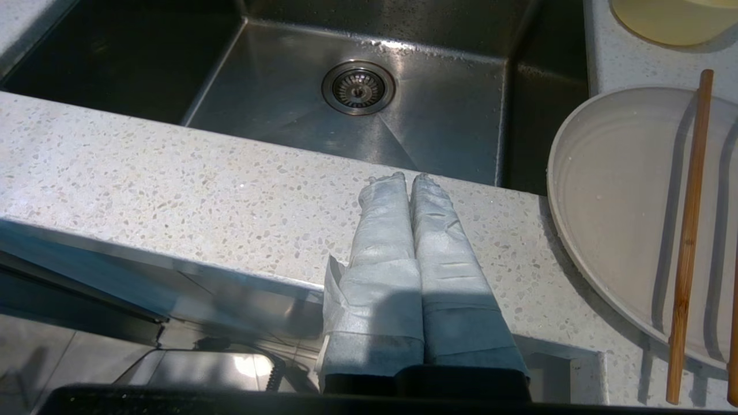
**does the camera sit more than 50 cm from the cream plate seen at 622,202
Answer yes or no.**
no

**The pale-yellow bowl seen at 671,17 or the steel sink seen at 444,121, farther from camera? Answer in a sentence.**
The farther one is the steel sink.

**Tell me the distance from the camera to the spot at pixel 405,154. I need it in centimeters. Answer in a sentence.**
Its depth is about 53 cm.

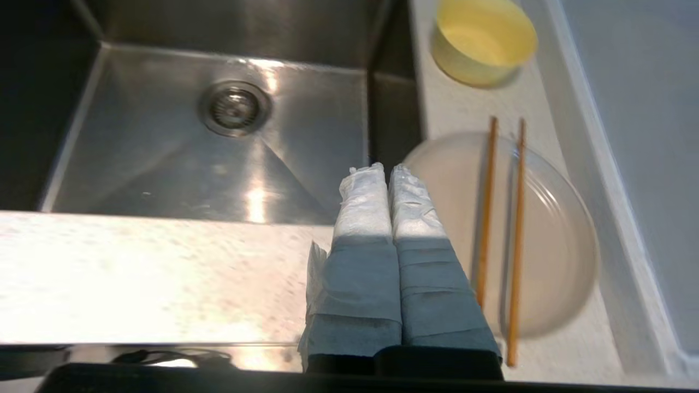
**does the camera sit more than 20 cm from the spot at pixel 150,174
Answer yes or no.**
yes

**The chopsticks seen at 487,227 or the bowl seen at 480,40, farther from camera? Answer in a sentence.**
The farther one is the bowl.

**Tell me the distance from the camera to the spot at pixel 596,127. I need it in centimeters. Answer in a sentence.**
Its depth is about 38 cm.

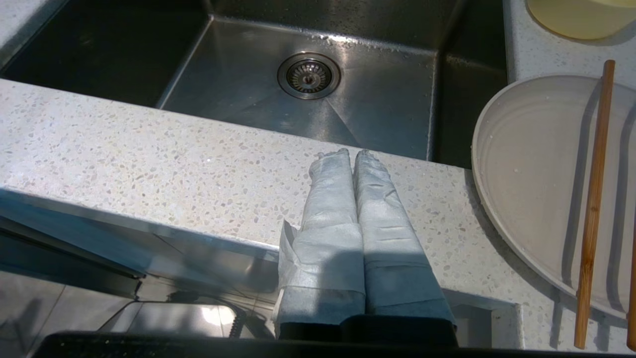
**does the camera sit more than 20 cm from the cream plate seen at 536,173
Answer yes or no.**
yes

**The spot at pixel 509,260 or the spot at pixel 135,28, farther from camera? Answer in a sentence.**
The farther one is the spot at pixel 135,28.

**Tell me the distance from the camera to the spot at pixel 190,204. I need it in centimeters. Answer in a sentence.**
Its depth is about 23 cm.

